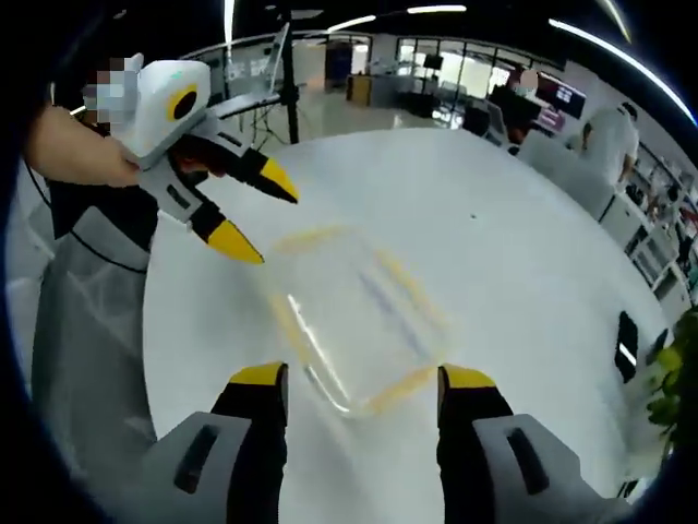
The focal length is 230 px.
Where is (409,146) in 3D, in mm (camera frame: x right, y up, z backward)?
(148, 350, -605)

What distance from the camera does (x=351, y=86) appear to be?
4017 mm

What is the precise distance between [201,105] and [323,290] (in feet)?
0.78

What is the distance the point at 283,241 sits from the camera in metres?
0.33

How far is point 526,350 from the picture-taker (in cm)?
22.2

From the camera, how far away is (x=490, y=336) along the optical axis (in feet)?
0.78

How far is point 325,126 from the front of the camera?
3074mm

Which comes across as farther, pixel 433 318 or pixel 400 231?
pixel 400 231

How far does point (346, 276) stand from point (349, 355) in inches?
4.03

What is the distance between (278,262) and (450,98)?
5443 millimetres

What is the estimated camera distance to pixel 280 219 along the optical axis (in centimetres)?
36.0

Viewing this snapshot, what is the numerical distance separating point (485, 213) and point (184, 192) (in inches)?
18.55

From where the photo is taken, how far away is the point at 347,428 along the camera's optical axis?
17.5 cm

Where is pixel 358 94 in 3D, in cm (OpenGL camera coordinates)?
(-1.6, 371.2, -400.6)

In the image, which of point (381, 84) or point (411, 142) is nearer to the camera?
point (411, 142)

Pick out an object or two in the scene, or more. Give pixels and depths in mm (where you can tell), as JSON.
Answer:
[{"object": "container", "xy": [354, 316], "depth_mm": 255}, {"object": "grey chair", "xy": [82, 329]}]

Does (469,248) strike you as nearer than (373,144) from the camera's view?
Yes

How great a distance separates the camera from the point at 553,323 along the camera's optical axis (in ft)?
0.80
